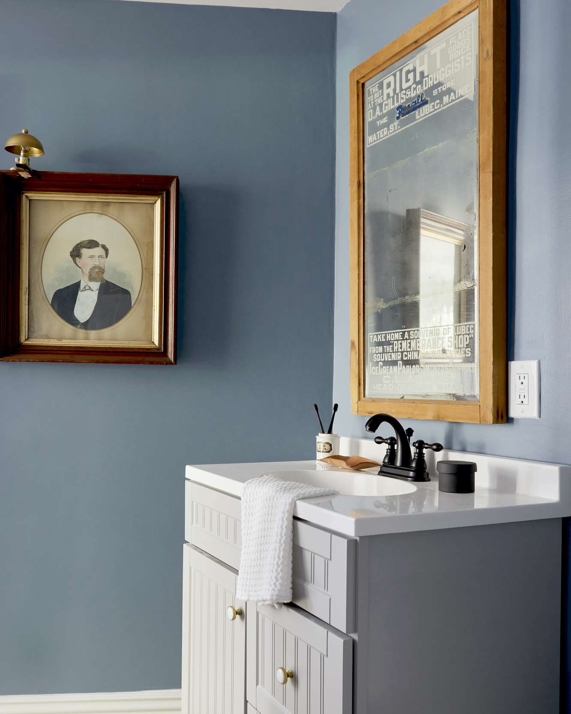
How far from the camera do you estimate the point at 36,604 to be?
223 cm

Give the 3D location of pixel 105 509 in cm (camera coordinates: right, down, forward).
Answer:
(-58, 49, 228)

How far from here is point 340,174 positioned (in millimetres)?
2383

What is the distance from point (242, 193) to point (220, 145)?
173mm

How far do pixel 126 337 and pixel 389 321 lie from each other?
2.74 ft

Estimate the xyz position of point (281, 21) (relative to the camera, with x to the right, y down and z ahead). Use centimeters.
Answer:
(-1, -112, 238)

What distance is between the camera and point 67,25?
2.29m

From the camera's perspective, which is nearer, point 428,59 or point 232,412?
point 428,59

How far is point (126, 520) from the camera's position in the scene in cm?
229

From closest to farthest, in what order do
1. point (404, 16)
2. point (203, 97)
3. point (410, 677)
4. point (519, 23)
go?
point (410, 677) < point (519, 23) < point (404, 16) < point (203, 97)

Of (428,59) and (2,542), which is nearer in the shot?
(428,59)

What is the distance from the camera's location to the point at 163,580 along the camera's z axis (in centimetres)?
230

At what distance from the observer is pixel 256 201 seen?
7.79ft

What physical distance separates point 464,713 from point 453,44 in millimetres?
1443

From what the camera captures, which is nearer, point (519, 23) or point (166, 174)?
point (519, 23)

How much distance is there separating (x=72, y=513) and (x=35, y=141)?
3.75 feet

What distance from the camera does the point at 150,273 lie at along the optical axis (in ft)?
7.45

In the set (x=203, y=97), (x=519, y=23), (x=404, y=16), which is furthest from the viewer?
(x=203, y=97)

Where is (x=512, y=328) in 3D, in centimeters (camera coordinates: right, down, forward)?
(49, -6, 155)

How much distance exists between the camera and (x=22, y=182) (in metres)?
2.21

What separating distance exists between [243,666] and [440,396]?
77cm

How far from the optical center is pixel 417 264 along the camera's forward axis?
185cm

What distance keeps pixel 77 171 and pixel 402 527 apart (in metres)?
1.65
